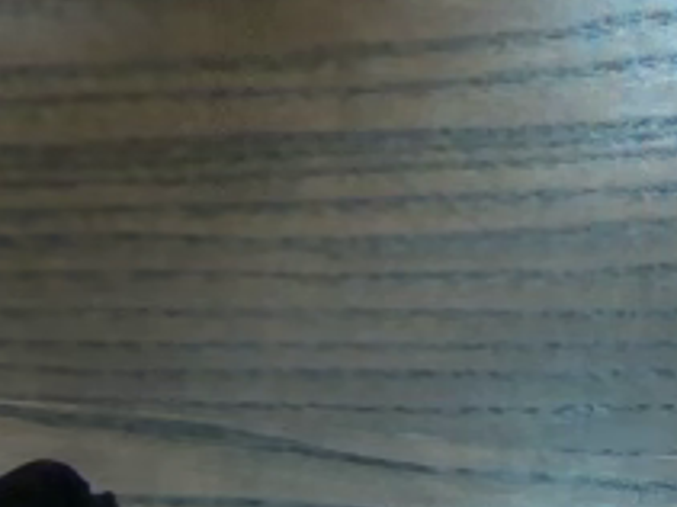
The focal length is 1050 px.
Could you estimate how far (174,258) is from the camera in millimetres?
166

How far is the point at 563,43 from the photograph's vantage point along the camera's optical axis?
0.147m

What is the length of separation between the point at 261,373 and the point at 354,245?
0.025 metres

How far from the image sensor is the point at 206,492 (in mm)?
177

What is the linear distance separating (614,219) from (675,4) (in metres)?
0.033

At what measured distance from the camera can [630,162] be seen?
5.92 inches

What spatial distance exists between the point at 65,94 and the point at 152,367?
43 millimetres

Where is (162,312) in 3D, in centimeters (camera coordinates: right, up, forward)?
(-2.5, -0.9, 16.9)

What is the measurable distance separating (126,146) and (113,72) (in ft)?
0.035

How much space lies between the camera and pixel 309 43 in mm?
153

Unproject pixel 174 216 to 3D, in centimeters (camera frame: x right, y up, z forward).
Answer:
(-2.3, 0.6, 16.4)

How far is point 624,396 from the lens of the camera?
161mm

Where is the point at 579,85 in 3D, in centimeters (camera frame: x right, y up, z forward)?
(3.5, 2.4, 14.8)

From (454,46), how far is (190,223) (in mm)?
47

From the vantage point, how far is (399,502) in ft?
0.566

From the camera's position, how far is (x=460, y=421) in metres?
0.167

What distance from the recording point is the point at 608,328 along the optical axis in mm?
159

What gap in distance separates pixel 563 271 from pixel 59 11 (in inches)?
3.20
